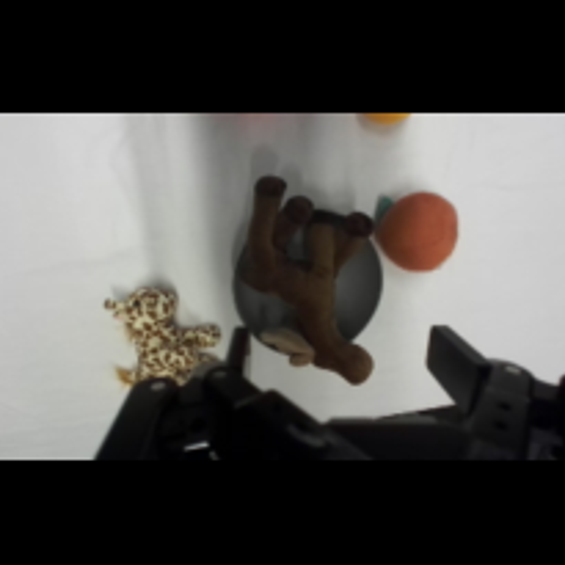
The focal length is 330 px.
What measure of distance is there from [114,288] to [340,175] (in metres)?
0.321

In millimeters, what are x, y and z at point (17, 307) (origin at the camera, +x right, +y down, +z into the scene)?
(-335, 32, 421)

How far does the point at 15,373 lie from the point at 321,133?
504 mm

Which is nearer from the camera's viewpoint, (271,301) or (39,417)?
(271,301)

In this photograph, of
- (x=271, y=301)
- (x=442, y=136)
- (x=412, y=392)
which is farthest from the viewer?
(x=412, y=392)

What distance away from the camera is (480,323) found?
19.21 inches

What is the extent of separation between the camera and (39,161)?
388 millimetres

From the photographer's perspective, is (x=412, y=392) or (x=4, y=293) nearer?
(x=4, y=293)

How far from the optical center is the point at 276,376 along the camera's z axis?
1.560 feet

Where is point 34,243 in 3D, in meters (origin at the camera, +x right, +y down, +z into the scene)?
(-0.302, -0.047, 0.407)

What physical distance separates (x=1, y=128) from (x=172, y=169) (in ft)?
0.617

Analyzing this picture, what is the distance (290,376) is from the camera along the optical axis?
47.7cm

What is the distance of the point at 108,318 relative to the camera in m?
0.435

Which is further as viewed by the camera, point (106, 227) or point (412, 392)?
point (412, 392)

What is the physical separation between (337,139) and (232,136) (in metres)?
0.127

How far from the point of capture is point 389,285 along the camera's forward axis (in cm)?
46.1

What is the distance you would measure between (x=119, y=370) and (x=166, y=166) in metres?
0.276

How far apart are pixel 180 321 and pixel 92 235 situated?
0.493 feet

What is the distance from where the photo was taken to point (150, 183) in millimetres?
404

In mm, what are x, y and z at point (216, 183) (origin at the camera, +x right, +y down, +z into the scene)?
(-81, -122, 411)

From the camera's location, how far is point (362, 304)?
38.2 cm

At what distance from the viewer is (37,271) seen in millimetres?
414

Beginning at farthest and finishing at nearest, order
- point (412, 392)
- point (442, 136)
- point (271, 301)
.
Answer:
point (412, 392), point (442, 136), point (271, 301)
